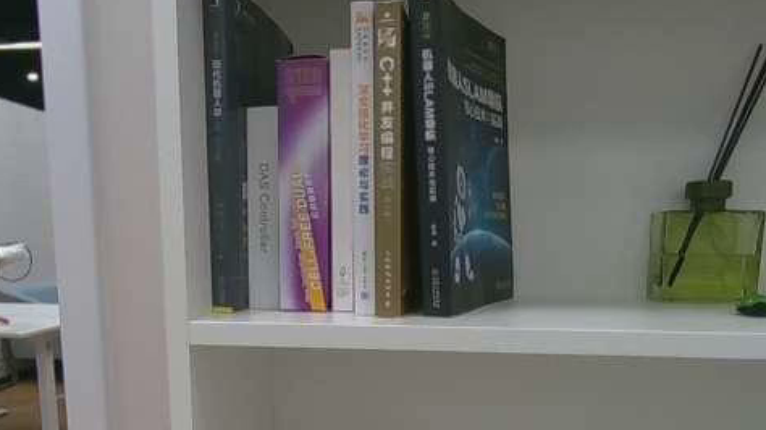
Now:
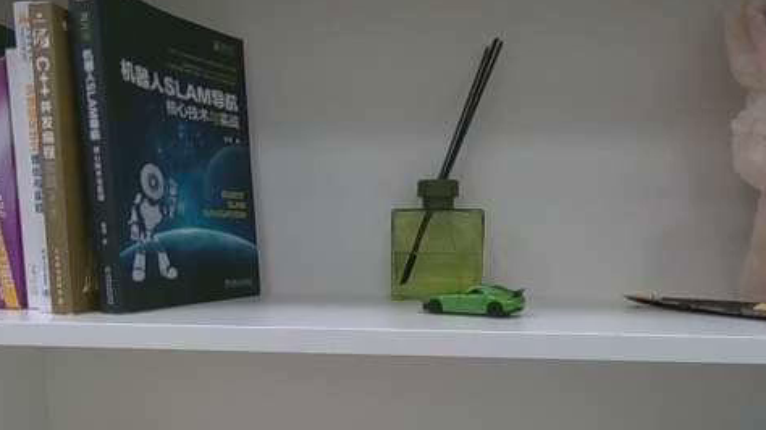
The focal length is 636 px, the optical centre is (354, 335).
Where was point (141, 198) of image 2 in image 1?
[457, 199]
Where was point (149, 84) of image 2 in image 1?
[457, 84]
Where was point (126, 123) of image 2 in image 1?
[450, 124]
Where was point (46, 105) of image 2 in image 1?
[387, 106]
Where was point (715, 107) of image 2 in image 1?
out of view
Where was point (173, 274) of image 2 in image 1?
[472, 275]
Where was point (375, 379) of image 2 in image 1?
[620, 382]
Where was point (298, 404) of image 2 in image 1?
[537, 407]
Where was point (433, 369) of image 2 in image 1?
[683, 372]
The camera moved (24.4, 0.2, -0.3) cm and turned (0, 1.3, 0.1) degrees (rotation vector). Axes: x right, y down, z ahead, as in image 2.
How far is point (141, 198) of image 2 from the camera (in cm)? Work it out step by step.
Match in image 1: (457, 199)
Lens distortion: small
With the camera's turn undone = (457, 199) rotated by (0, -1.3, -0.1) degrees = (442, 199)
Disparity in x = 442 − 141 = 301 px
Pixels from centre = 442 − 354 = 88 px
Depth = (focal length × move right − pixels from centre × move ahead) ÷ disparity = (636 × 24.4 − 88 × (-0.3)) ÷ 301 = (15518.4 − (-26.4)) ÷ 301 = 15544.8 ÷ 301 = 51.6 cm
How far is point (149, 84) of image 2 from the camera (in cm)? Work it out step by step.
Match in image 1: (457, 84)
Lens distortion: small
With the camera's turn undone = (457, 84) rotated by (0, -1.3, -0.1) degrees = (442, 85)
Disparity in x = 442 − 149 = 293 px
Pixels from centre = 442 − 354 = 88 px
Depth = (focal length × move right − pixels from centre × move ahead) ÷ disparity = (636 × 24.4 − 88 × (-0.3)) ÷ 293 = (15518.4 − (-26.4)) ÷ 293 = 15544.8 ÷ 293 = 53.1 cm
